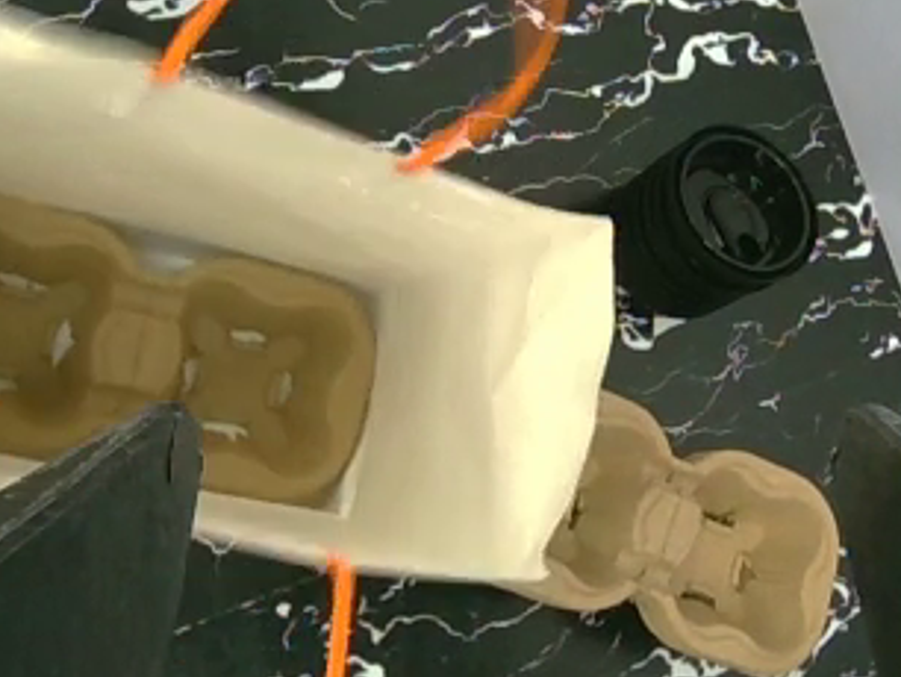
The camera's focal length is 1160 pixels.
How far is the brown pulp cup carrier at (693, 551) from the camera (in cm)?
59.5
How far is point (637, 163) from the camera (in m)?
0.697
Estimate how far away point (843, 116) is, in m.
0.772
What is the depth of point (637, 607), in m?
0.586
